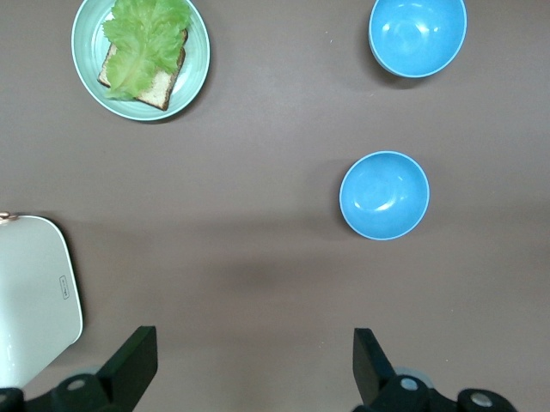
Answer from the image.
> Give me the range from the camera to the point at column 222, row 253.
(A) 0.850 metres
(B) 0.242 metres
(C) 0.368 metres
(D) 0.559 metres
(D) 0.559 metres
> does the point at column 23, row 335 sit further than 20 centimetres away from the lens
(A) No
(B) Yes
(B) Yes
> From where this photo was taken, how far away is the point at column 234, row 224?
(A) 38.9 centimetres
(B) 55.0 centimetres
(B) 55.0 centimetres
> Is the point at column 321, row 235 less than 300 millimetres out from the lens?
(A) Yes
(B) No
(B) No
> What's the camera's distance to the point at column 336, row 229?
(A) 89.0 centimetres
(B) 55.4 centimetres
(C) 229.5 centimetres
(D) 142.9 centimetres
(B) 55.4 centimetres
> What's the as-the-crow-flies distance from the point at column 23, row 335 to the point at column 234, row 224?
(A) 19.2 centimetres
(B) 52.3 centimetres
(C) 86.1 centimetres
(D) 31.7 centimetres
(D) 31.7 centimetres
